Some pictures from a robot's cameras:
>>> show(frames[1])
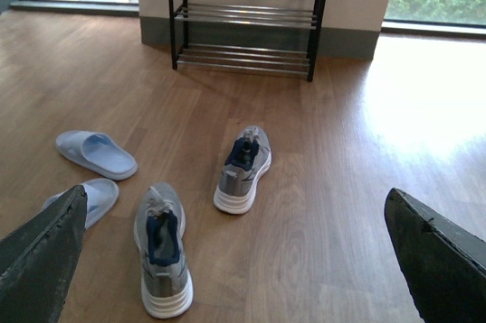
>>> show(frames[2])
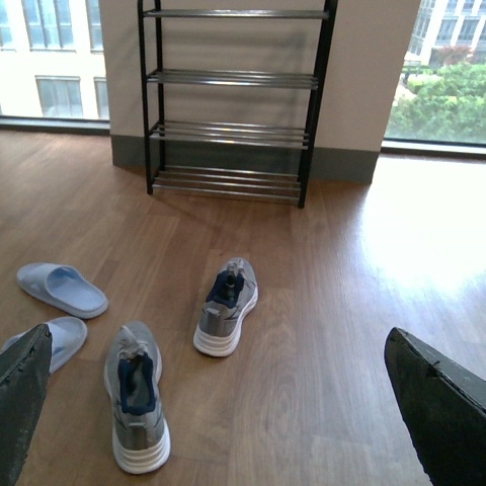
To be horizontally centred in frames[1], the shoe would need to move right.
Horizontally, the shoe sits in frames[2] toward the left.
